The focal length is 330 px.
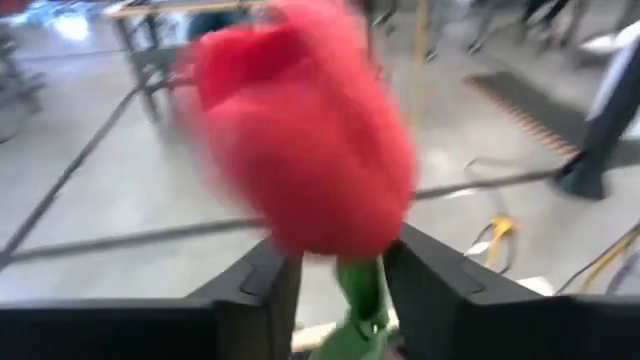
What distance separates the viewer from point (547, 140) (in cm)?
213.2

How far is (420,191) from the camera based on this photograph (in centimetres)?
181.0

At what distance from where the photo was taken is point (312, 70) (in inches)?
2.60

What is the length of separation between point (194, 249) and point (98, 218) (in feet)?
2.160

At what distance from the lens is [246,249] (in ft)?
5.051

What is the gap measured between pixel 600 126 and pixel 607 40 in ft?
8.228

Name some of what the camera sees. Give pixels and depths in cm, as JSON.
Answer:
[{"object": "red tulip", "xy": [301, 150], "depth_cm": 6.4}]

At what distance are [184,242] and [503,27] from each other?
4.482m

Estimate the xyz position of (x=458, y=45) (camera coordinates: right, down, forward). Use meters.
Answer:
(1.635, -1.532, 3.765)

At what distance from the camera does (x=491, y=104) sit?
260.2cm

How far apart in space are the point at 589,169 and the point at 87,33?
6.448 meters

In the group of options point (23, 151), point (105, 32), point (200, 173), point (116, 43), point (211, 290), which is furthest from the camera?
point (105, 32)

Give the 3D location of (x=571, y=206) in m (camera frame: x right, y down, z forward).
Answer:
(1.297, 0.152, 1.647)

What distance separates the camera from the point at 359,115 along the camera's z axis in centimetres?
6.7

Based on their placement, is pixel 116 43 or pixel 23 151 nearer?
pixel 23 151

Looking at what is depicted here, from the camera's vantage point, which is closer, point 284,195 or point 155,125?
point 284,195

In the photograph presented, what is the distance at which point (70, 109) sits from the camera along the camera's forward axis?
9.673 ft

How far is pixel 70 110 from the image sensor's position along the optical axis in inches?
115.31
